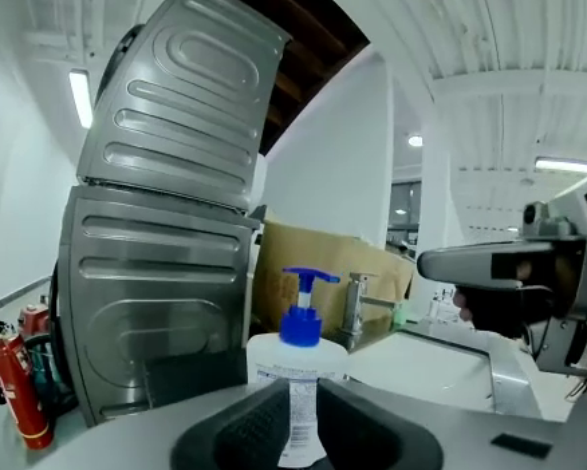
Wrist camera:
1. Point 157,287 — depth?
45.2cm.
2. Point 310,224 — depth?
154.2cm.
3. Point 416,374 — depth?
31.2cm.
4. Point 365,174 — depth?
127.8cm.
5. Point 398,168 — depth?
524.8cm.
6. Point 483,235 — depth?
406.9cm.
